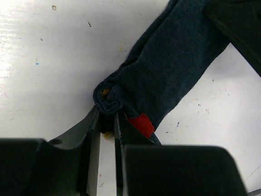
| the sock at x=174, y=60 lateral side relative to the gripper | Right |
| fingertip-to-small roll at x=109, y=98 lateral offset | Right by 1 millimetre |
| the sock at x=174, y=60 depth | 159 millimetres |
